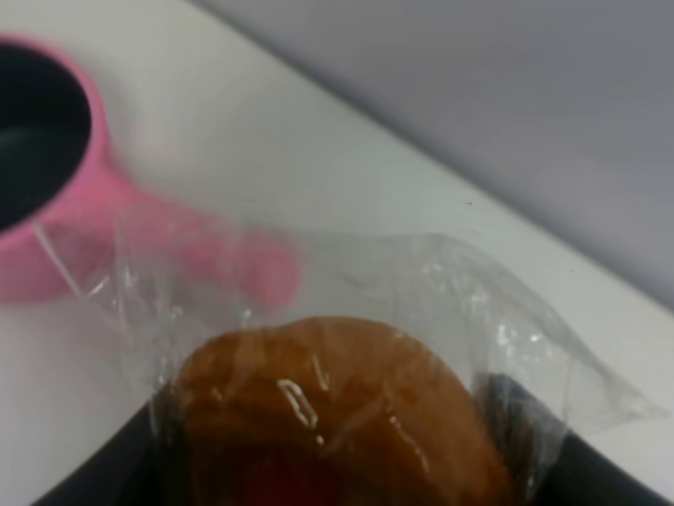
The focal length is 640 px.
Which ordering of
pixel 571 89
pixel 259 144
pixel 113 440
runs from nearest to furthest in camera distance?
pixel 113 440
pixel 571 89
pixel 259 144

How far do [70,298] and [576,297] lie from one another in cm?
17.6

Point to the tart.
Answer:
(337, 405)

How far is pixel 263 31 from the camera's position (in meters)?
0.28

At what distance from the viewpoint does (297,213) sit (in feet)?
0.79

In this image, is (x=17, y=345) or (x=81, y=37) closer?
(x=17, y=345)

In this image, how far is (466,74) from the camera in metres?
0.24

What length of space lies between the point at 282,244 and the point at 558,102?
0.351ft

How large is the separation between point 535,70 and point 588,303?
0.08 meters

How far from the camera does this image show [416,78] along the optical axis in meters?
0.26

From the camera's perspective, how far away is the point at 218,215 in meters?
0.24

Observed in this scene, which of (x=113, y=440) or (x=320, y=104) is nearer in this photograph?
(x=113, y=440)

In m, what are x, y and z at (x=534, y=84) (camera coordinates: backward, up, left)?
(-0.221, 0.058, -0.067)

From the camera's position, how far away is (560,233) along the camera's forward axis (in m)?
0.24

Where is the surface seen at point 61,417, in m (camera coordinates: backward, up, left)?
(-0.203, -0.051, 0.087)

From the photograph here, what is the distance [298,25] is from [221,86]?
4.4cm

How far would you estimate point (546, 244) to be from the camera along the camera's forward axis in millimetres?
238

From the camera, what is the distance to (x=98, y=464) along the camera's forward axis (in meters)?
0.09
